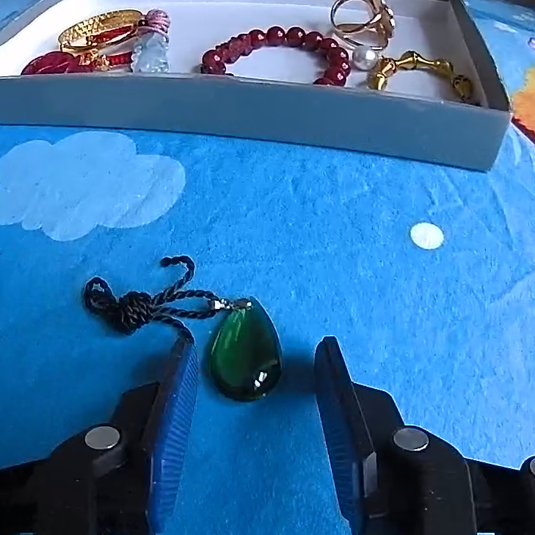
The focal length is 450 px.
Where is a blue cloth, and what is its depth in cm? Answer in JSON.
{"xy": [514, 340], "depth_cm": 13.0}
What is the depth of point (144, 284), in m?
0.151
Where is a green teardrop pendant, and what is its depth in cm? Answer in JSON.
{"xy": [244, 346], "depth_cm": 13.0}
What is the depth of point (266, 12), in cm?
28.8
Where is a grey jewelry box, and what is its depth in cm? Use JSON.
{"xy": [269, 97], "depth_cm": 17.6}
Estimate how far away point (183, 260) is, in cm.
15.7
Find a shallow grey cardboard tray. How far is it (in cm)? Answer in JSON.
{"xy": [387, 124], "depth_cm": 17.3}
